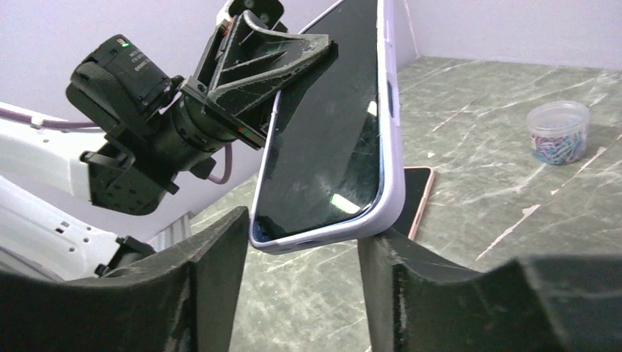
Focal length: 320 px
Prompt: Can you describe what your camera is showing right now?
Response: Another black robotic gripper holds up a glossy, dark-faced object with a pale rim, above a grey marbled surface where a dark flat item and a small clear tub are sitting.

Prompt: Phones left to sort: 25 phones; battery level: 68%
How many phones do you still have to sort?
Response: 25 phones

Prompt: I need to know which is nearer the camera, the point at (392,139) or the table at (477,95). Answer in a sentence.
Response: The closer one is the point at (392,139).

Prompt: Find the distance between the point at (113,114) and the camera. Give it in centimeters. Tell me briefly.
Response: Roughly 25.4 cm from the viewpoint.

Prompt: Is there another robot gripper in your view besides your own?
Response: Yes, there is.

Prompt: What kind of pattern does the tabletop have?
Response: Marble-like veining

